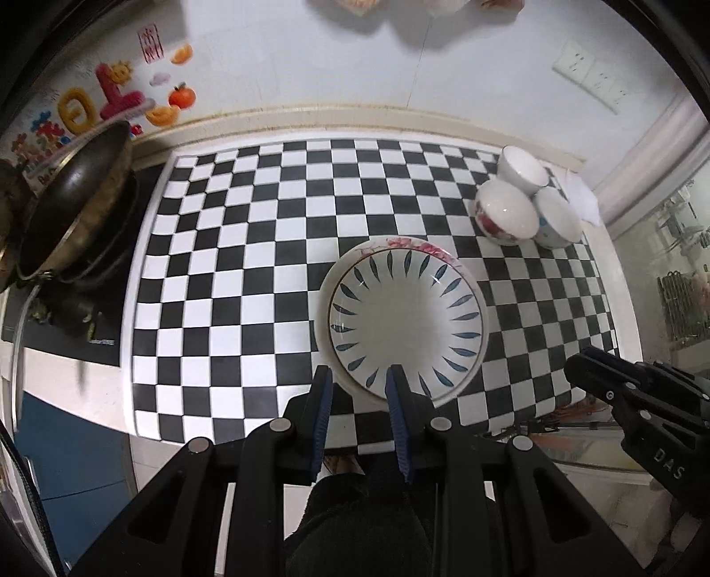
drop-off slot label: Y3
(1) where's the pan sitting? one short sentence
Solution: The pan is on the black stove at the left.
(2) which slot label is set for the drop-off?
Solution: slot Y3
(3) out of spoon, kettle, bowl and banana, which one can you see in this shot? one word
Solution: bowl
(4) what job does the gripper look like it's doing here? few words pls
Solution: handling dishes on a counter
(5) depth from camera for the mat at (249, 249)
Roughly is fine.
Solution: 36 centimeters
